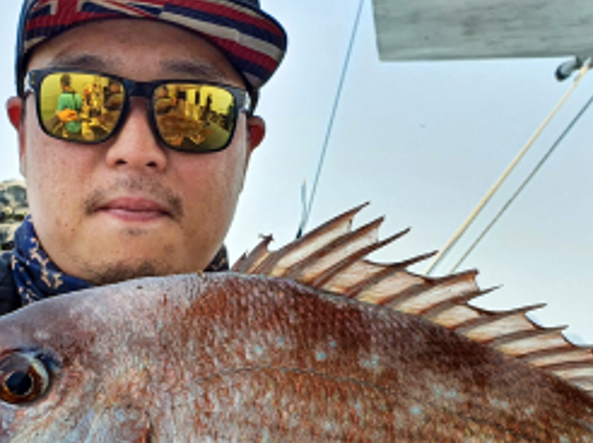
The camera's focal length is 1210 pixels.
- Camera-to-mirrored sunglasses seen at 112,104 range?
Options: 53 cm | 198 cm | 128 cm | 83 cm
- 83 cm
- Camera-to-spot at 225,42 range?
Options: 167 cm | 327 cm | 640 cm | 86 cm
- 86 cm
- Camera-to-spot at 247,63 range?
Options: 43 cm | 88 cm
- 88 cm
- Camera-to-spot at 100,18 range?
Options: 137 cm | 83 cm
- 83 cm
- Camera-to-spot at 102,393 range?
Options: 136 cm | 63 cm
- 63 cm
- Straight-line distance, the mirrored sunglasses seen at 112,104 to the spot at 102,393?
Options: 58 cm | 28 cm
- 28 cm
